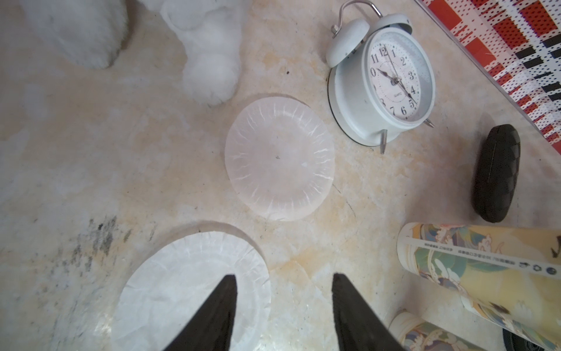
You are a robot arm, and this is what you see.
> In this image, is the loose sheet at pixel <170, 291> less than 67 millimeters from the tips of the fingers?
no
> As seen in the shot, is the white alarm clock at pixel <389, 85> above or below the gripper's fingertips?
above
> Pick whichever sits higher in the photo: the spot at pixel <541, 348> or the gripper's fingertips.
the gripper's fingertips
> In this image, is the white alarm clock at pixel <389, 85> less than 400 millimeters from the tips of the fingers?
yes
